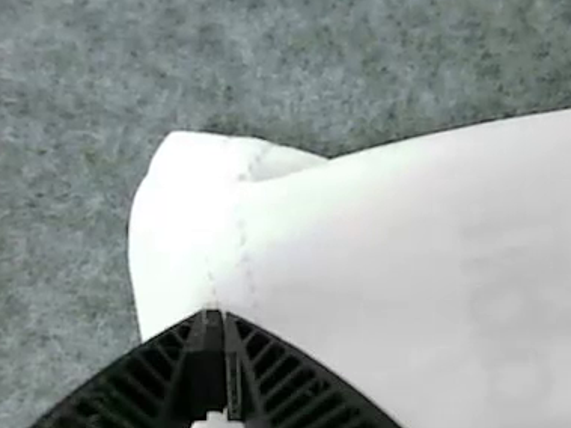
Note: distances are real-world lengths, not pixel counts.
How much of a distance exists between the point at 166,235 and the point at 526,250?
0.227ft

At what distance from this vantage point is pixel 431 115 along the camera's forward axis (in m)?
0.138

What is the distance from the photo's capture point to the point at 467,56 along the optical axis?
0.138 meters

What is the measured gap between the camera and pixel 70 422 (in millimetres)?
94

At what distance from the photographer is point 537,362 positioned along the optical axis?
134mm

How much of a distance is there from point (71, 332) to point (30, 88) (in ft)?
0.164

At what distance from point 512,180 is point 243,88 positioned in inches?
2.17

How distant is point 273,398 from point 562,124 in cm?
7.7

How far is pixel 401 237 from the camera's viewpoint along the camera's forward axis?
133 millimetres

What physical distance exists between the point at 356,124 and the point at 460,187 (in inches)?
0.93

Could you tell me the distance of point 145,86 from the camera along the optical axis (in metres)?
0.136

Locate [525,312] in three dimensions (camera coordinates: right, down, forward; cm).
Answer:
(4.6, 1.9, 13.4)

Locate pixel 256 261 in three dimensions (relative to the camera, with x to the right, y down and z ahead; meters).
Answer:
(-0.006, 0.009, 0.132)

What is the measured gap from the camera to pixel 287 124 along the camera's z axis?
0.451ft

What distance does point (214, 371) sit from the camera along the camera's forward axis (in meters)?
0.113

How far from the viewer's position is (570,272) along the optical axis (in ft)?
0.440

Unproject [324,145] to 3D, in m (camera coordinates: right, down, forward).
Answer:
(0.008, -0.014, 0.137)
